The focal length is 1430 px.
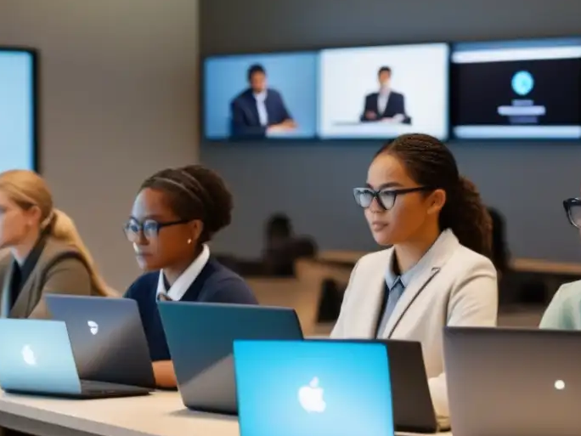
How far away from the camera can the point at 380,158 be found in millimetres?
3207

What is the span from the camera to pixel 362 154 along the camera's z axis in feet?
24.8

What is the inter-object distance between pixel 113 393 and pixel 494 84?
4135 mm

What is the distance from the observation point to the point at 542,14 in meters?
6.78

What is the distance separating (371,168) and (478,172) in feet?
12.9

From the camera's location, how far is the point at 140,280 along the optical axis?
12.2 feet

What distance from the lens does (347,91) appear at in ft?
24.7

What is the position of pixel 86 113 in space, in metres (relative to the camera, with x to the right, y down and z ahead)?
(-1.15, -0.59, 8.05)

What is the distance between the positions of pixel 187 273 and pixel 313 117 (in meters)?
4.26

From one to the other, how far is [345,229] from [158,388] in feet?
14.3

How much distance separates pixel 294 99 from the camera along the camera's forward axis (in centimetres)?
783

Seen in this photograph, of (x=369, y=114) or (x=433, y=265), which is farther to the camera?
(x=369, y=114)

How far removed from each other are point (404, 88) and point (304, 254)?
110cm

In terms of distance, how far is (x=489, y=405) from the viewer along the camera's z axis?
7.16 feet

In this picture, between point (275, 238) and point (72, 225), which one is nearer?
point (72, 225)

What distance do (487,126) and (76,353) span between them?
4048mm

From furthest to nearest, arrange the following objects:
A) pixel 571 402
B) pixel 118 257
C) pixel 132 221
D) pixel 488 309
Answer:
pixel 118 257 > pixel 132 221 > pixel 488 309 > pixel 571 402

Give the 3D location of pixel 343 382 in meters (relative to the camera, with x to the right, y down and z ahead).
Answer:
(0.08, 0.26, 2.26)

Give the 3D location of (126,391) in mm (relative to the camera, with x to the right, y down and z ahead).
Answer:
(-367, 387, 3191)

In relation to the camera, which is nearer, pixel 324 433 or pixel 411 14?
pixel 324 433

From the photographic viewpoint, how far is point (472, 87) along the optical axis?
23.0ft

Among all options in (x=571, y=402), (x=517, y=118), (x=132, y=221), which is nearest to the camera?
(x=571, y=402)

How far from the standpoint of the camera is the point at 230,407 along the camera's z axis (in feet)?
9.32
